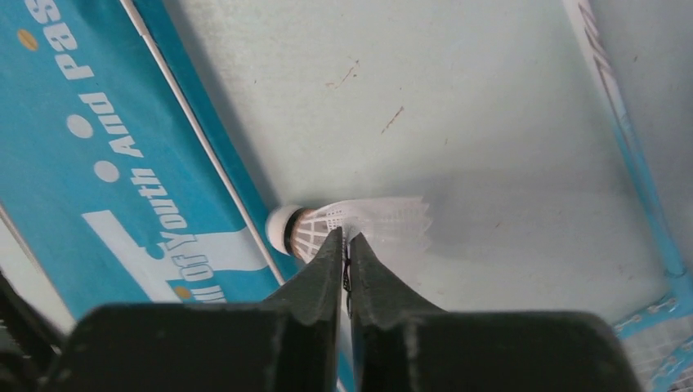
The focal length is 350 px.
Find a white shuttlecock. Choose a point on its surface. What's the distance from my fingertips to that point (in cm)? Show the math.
Where the fingertips would meet: pixel (345, 236), depth ≈ 14.9 cm
White shuttlecock: pixel (391, 220), depth ≈ 17.0 cm
Forward = object depth - fingertip depth = 17.0 - 14.9 = 2.1 cm
Right of the fingertips ≈ 2.2 cm
Down from the fingertips ≈ -0.5 cm
Distance = √(forward² + right² + down²) = √(2.1² + 2.2² + (-0.5)²) = 3.1 cm
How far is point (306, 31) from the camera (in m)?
0.148
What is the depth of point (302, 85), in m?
0.160
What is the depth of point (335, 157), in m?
0.176
